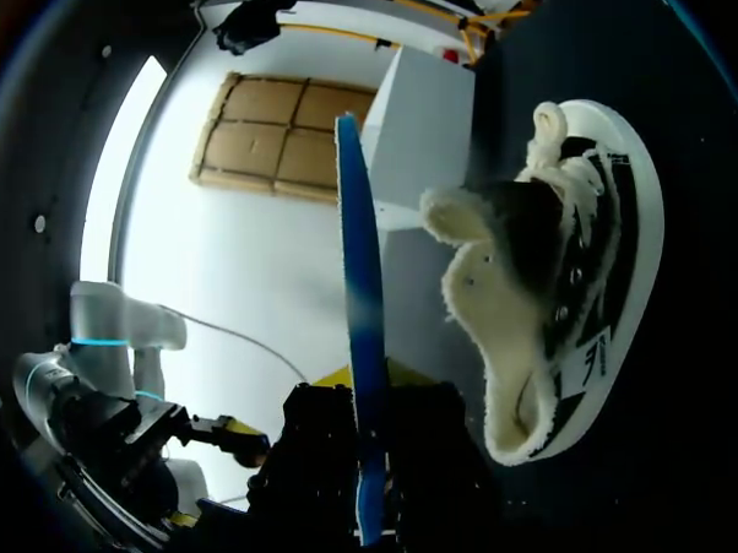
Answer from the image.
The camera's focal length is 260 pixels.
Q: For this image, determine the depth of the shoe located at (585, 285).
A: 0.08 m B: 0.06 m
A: A
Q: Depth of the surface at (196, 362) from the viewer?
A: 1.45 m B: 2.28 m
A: A
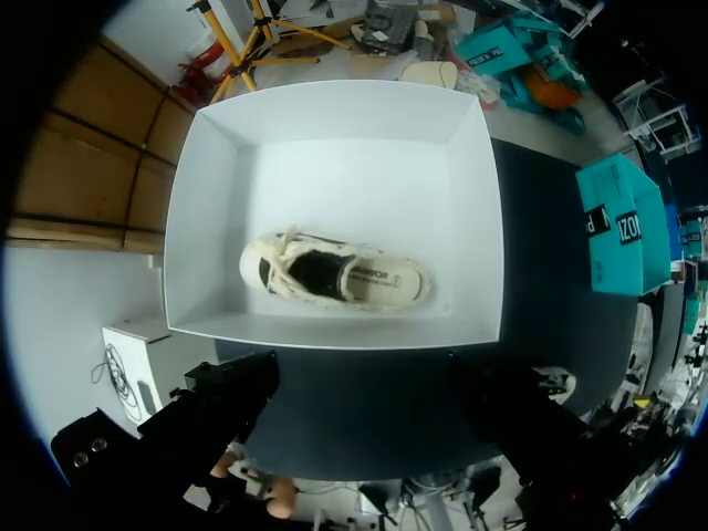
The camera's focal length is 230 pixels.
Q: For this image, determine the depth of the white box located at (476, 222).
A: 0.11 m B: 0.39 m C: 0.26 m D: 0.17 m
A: C
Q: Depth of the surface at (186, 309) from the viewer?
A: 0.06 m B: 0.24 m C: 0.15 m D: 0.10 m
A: B
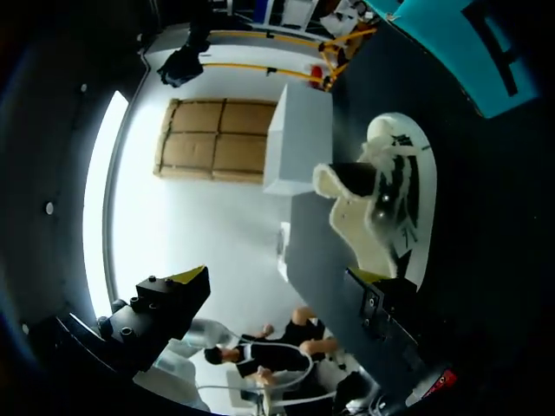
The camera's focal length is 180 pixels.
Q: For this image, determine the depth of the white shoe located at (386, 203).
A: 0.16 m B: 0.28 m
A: A
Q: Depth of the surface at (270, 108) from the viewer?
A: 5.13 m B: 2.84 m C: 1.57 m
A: C
